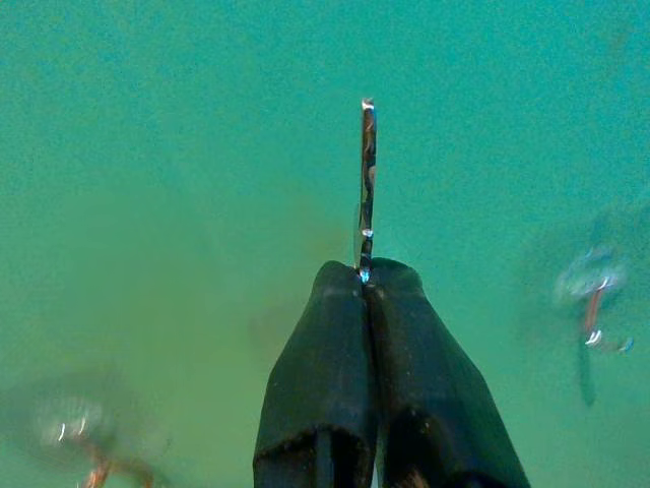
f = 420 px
(1) Camera distance of pixel x=477, y=244? Tell me briefly.
Solution: 129 millimetres from the camera.
(2) is pixel x=414, y=322 nearer to camera compared to pixel x=565, y=220
(yes/no)
Solution: Yes
(3) Distance from the blurred hook at x=591, y=304 to pixel x=520, y=188? Answer in a sentence.
Solution: It comes to 62 millimetres.
(4) Estimate the camera's range to the blurred hook at x=591, y=304. Answer in a sentence.
Solution: Its depth is about 149 millimetres.
(5) What's the straight distance from pixel x=477, y=244 over to pixel x=265, y=245? Tell me briefly.
Solution: Approximately 65 millimetres.
(6) Find the distance between pixel x=459, y=197 and the camera. Answer in a sentence.
Solution: It's roughly 119 millimetres from the lens.
